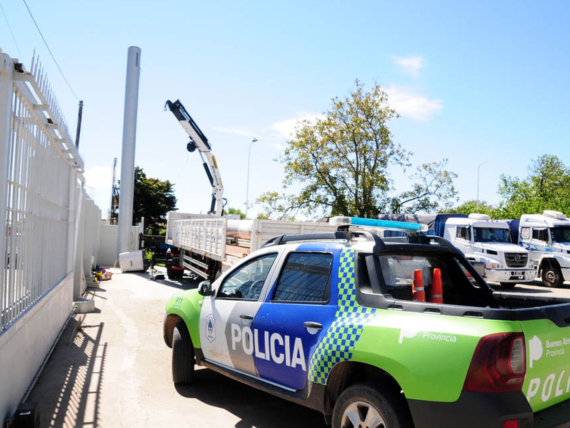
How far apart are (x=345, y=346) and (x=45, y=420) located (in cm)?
305

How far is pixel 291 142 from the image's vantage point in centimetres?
2928

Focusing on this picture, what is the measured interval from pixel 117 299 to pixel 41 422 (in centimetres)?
829

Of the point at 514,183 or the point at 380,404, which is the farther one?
the point at 514,183

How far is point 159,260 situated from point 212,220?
13.2 meters

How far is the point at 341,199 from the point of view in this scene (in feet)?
94.4

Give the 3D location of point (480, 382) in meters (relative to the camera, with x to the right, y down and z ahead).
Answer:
(1.10, 0.94, 2.68)

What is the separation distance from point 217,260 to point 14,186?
28.1ft

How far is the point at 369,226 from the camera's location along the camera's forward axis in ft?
18.2

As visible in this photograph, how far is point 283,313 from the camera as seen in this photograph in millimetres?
3980

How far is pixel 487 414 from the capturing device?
2.65m

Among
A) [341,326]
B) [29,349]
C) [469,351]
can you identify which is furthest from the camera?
[29,349]

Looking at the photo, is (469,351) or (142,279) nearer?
(469,351)

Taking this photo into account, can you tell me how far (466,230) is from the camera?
1803cm

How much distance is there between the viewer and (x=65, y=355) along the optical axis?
679cm

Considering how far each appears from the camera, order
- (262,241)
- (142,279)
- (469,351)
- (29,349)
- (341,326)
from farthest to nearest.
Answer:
(142,279), (262,241), (29,349), (341,326), (469,351)

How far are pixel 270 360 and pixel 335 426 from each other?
872 millimetres

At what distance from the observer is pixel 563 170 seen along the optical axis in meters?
51.6

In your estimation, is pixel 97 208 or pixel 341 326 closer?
pixel 341 326

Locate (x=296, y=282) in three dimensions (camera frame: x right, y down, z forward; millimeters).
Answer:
(97, 589, 4117)

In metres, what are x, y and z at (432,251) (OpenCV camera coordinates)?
(1.31, 0.34, 4.26)

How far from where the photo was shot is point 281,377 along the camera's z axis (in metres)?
3.90

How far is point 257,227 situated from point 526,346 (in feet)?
28.6
